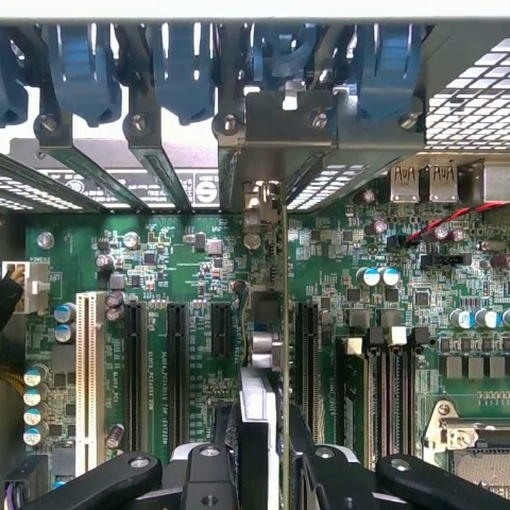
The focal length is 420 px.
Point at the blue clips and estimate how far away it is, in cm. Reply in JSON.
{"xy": [184, 64], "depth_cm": 8.0}
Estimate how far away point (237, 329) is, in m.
0.204
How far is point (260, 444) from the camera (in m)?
0.123
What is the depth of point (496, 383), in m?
0.203
